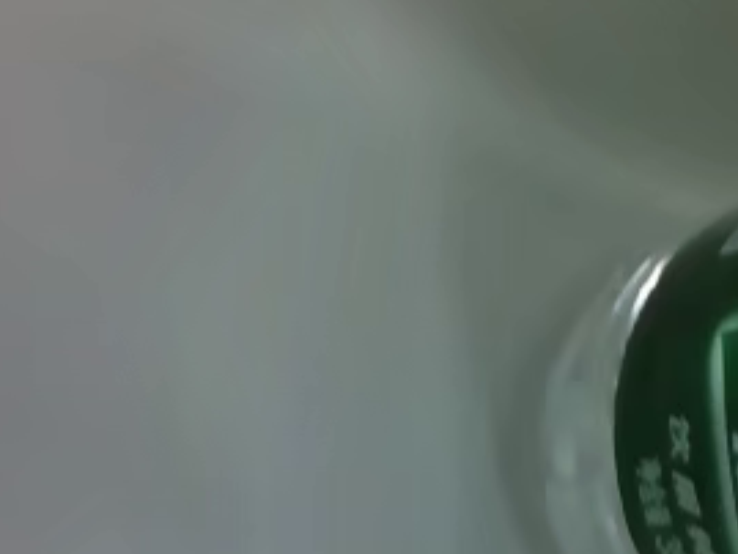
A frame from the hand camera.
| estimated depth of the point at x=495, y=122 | 0.215m |
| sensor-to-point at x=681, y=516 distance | 0.170m |
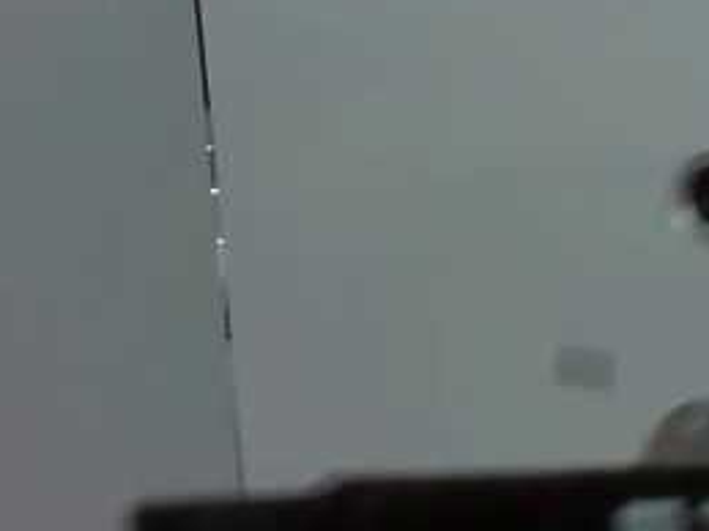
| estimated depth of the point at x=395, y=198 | 0.898m |
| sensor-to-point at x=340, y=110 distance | 0.913m |
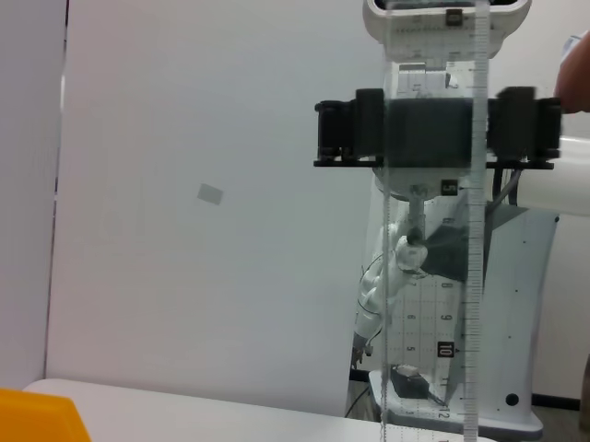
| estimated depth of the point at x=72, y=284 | 0.726m |
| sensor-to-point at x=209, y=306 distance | 0.724m |
